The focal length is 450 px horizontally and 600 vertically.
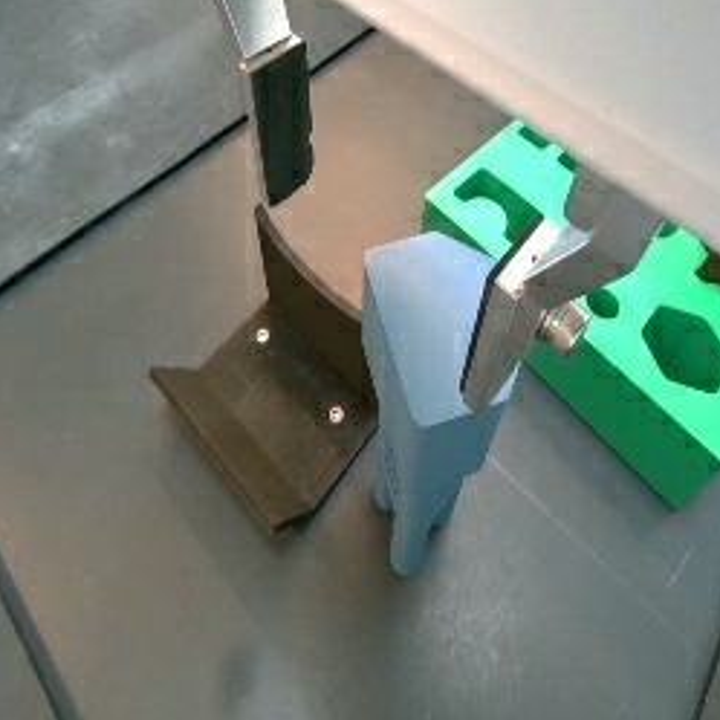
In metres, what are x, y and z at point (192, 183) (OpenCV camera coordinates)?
(-0.161, -0.127, 0.429)

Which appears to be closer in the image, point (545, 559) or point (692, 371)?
point (545, 559)

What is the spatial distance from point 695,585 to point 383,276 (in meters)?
0.247

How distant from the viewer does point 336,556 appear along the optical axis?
10.77 inches

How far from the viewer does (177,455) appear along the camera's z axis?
11.89 inches

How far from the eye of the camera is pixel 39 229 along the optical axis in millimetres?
380

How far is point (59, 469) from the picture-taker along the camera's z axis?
0.972ft

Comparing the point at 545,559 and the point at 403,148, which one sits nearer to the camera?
the point at 545,559

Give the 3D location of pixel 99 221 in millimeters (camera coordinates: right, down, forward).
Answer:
(-236, -95, 402)

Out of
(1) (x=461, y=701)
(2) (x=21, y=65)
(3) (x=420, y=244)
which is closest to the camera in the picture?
(3) (x=420, y=244)

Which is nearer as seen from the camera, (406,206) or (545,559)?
(545,559)

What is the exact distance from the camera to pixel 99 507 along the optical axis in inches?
11.23

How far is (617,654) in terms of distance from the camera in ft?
0.824

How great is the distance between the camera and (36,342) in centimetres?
34.3

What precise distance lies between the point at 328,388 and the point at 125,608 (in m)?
0.159

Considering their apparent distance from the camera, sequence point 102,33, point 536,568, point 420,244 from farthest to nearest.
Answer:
1. point 102,33
2. point 536,568
3. point 420,244

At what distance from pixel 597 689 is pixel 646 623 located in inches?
1.73

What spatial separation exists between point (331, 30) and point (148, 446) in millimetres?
419

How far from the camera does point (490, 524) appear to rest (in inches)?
11.17

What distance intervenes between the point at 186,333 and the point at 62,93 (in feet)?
0.705

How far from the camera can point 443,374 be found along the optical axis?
0.152m

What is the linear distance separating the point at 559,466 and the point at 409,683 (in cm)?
14.4

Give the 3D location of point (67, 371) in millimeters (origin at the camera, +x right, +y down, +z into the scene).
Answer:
(-218, 6, 331)
